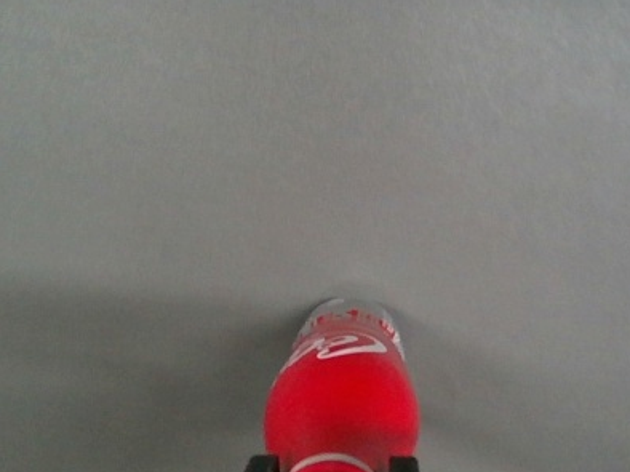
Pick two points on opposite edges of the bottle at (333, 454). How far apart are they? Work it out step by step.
Real size ~ 3.5 cm
Edge pixels: (277, 454), (408, 454)
Apparent size = 408 - 277 = 131 px
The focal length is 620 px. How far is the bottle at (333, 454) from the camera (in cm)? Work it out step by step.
Distance from the camera = focal length * real size / apparent size = 620 * 3.5 / 131 = 16.6 cm
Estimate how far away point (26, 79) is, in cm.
29.3
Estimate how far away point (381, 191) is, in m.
0.303
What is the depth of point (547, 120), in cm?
30.0
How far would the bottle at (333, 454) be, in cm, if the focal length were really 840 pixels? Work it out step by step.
Distance from the camera = focal length * real size / apparent size = 840 * 3.5 / 131 = 22.4 cm
